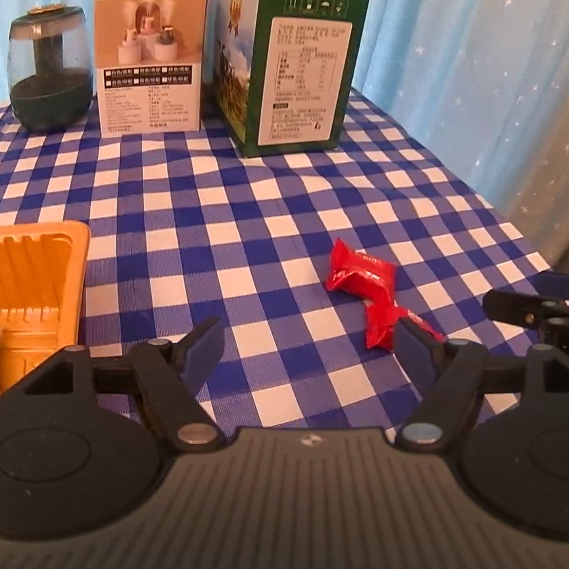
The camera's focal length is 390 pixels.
### Can you tell whether the red snack packet at (361, 274) is broader than 0.05 m?
No

### How long would the red snack packet at (361, 274) be if I held it up to a ruler in metres?
Somewhere around 0.057 m.

### How far from the camera would you say the orange tray is in metres?
0.224 m or so.

